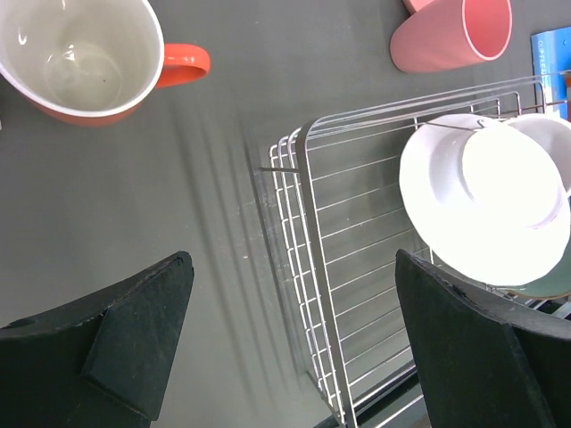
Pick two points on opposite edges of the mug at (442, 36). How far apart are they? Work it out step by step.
Physical size: about 11.8 cm
Edge pixels: (393, 36), (509, 36)
Apparent size = 509 - 393 = 116 px
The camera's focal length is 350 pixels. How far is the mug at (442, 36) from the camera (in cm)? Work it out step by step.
Depth = focal length * physical size / apparent size = 350 * 11.8 / 116 = 35.6 cm
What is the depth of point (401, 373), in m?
0.471
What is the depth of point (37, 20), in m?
0.214
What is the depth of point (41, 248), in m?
0.263
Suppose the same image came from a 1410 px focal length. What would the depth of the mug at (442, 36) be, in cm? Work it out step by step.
Depth = focal length * physical size / apparent size = 1410 * 11.8 / 116 = 143.4 cm
